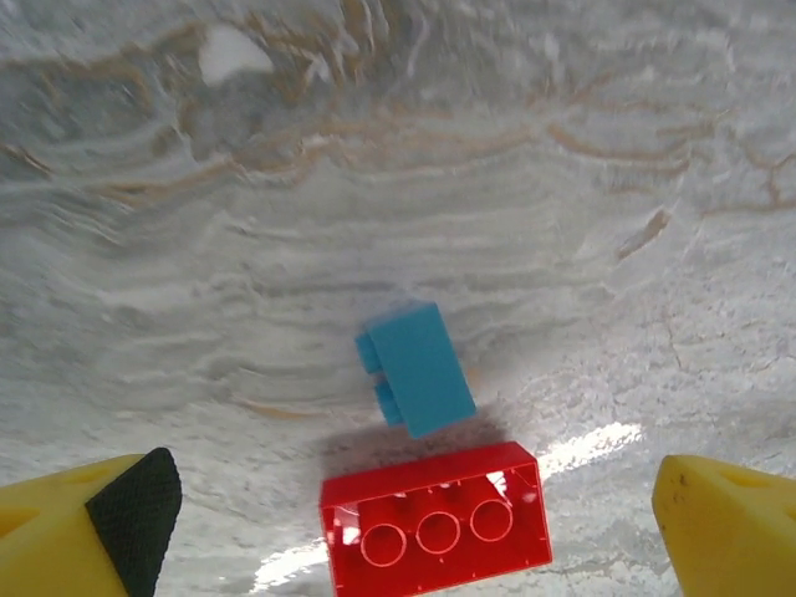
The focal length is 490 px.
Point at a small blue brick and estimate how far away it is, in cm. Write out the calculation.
Location: (417, 370)
Opposite edges: (392, 314), (438, 429)
Span in the image = √((438 - 392)² + (429 - 314)²) = 124 px
True span ≈ 3.3 cm
Depth = focal length × true span / span in the image = 490 × 3.3 / 124 = 13.0 cm
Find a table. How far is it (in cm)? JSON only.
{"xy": [373, 187], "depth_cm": 15.7}
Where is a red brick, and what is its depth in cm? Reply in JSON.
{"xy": [435, 535], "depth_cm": 14.2}
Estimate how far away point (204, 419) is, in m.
0.152
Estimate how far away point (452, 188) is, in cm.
16.0
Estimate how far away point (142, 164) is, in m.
0.148
